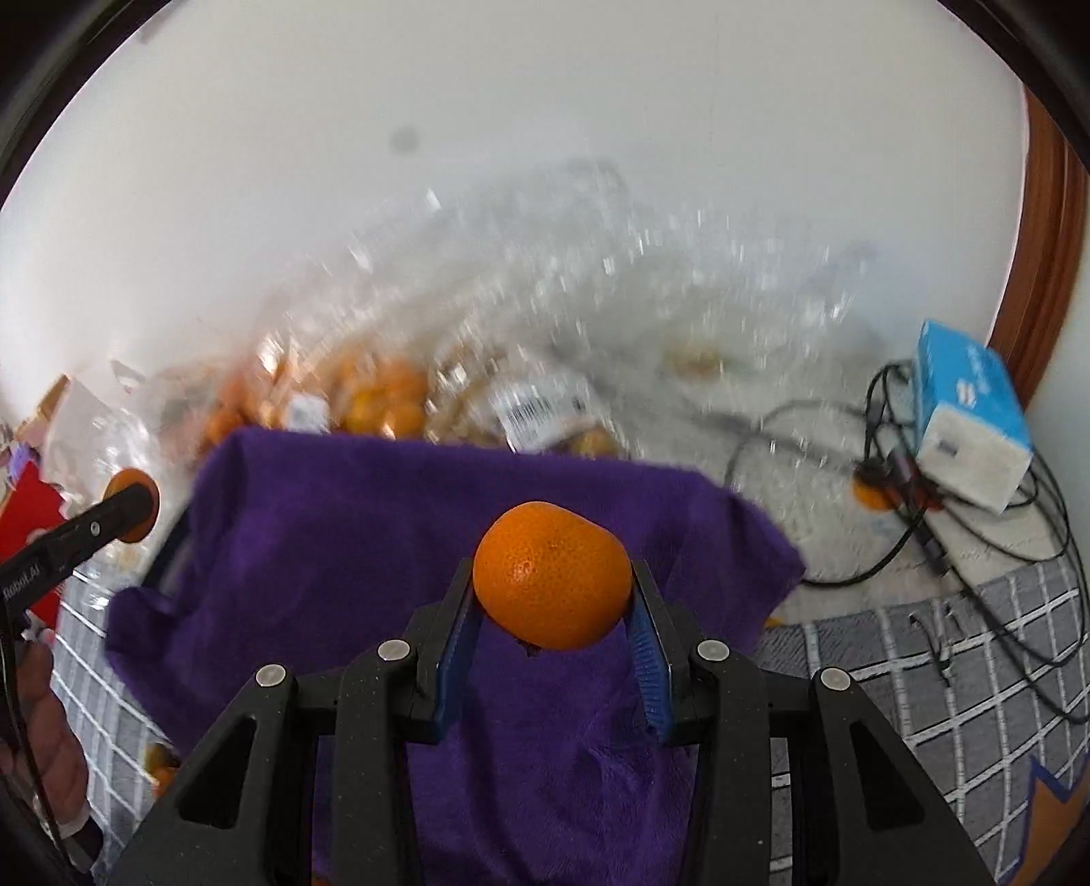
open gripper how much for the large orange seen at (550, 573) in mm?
40 mm
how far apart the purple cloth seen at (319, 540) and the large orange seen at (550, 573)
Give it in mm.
184 mm
